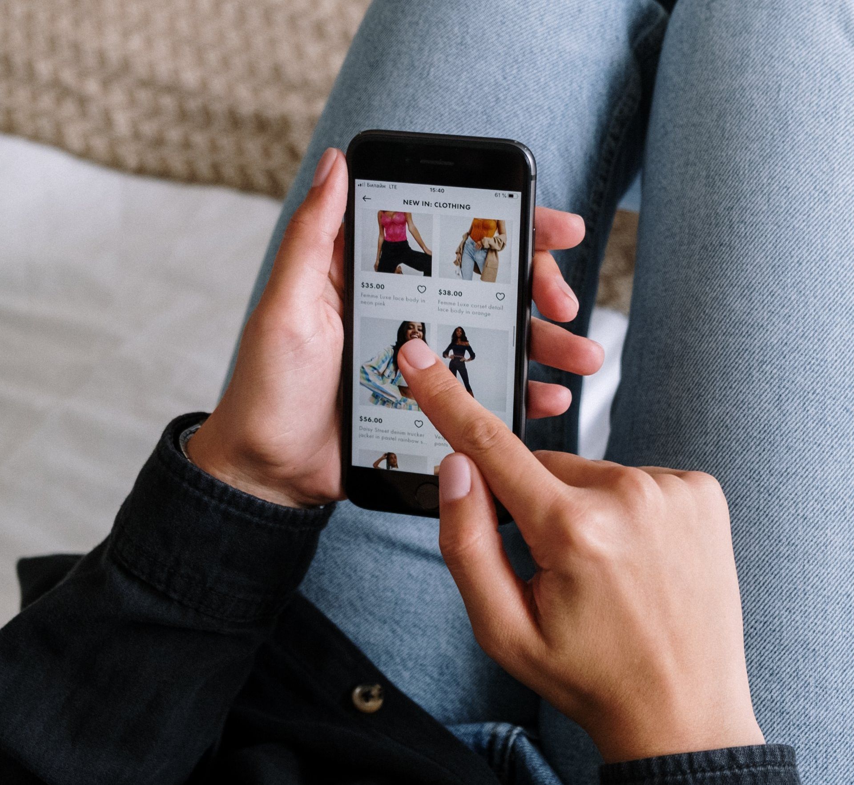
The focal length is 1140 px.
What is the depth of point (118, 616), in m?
0.392
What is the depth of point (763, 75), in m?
0.465
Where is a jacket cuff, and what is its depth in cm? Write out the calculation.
Location: (211, 537)
Edge pixels: (129, 496), (298, 583)
Apparent span = sqrt((298 - 129)^2 + (583 - 496)^2) = 190 px
Physical span: about 6.7 cm
Depth = focal length * physical span / apparent span = 1140 * 6.7 / 190 = 40.2 cm
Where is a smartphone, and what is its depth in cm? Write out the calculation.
Location: (431, 295)
Edge pixels: (397, 510), (455, 138)
Apparent span = sqrt((455 - 397)^2 + (510 - 138)^2) = 376 px
Physical span: about 14.0 cm
Depth = focal length * physical span / apparent span = 1140 * 14.0 / 376 = 42.4 cm
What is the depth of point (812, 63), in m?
0.462
